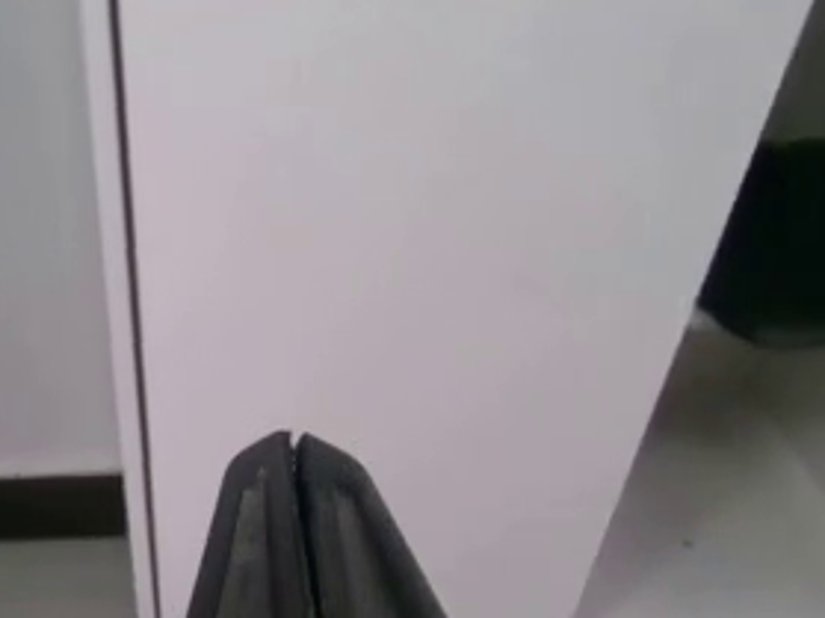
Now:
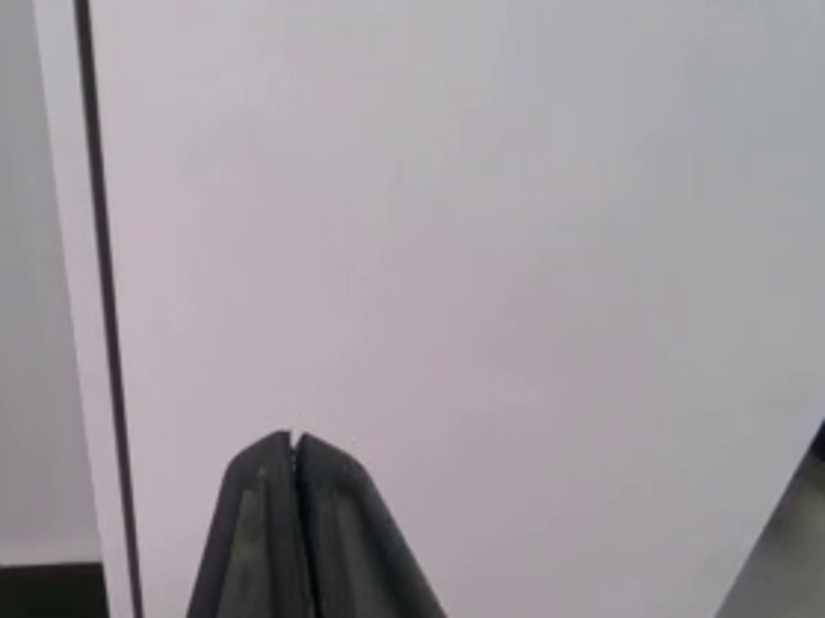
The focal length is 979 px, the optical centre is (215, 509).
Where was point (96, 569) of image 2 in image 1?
[114, 482]
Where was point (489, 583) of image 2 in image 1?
[441, 417]
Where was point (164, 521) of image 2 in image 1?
[172, 348]
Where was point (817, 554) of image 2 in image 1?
[750, 453]
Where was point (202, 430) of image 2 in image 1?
[204, 262]
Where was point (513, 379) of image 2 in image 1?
[451, 223]
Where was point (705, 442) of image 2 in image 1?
[611, 284]
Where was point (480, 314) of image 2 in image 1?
[422, 163]
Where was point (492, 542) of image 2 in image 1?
[442, 376]
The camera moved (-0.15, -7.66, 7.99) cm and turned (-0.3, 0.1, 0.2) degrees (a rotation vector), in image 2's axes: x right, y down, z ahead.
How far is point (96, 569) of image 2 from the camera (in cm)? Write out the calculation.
Match in image 1: (114, 482)
Lens distortion: small
With the camera's turn undone = (114, 482) rotated by (0.3, -0.1, -0.2) degrees = (112, 477)
Shift in y = 477 − 569 = -92 px
Pixels from centre = 477 − 509 = -32 px
Depth = (focal length × move down − pixels from centre × move ahead) / shift = (979 × (-7.66) − (-32) × 7.99) / (-92) = (-7499.14 − (-255.68)) / (-92) = -7243.46 / (-92) = 78.7 cm
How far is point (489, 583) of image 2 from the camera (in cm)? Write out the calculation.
Match in image 1: (441, 417)
Lens distortion: small
With the camera's turn undone = (441, 417) rotated by (0.3, -0.1, -0.2) degrees = (439, 411)
Shift in y = 411 − 583 = -172 px
Pixels from centre = 411 − 509 = -98 px
Depth = (focal length × move down − pixels from centre × move ahead) / shift = (979 × (-7.66) − (-98) × 7.99) / (-172) = (-7499.14 − (-783.02)) / (-172) = -6716.12 / (-172) = 39.0 cm
